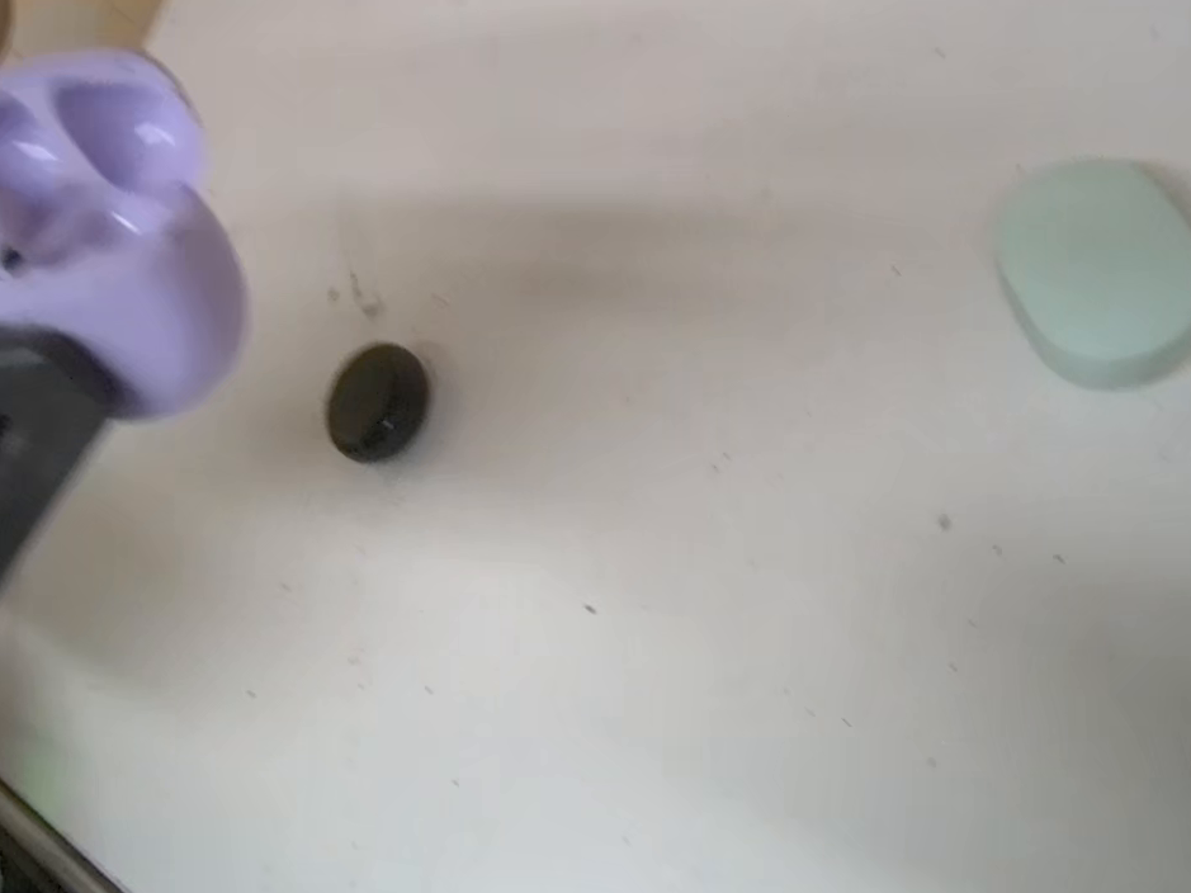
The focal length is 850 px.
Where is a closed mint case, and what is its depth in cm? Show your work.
Location: (1106, 272)
Opposite edges: (1044, 168), (1165, 374)
Apparent span = √((1165 - 1044)² + (374 - 168)²) = 239 px
Actual span ≈ 6.2 cm
Distance from the camera = focal length × actual span / apparent span = 850 × 6.2 / 239 = 22.1 cm
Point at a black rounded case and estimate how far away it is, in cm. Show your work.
Location: (377, 401)
Opposite edges: (341, 452), (415, 354)
Apparent span = √((415 - 341)² + (452 - 354)²) = 123 px
Actual span ≈ 4.9 cm
Distance from the camera = focal length × actual span / apparent span = 850 × 4.9 / 123 = 33.9 cm
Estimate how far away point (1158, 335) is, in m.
0.209
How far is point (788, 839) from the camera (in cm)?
23.9
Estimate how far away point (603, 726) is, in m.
0.277
